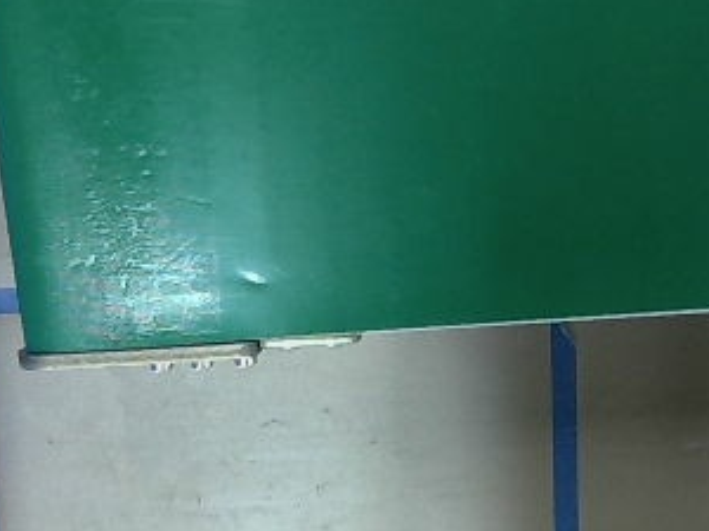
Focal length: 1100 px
Relative to the camera, point (261, 402) sits at a depth of 18in.
The scene depth at point (343, 305) is 14in.
Point (74, 197) is at a depth of 15in.
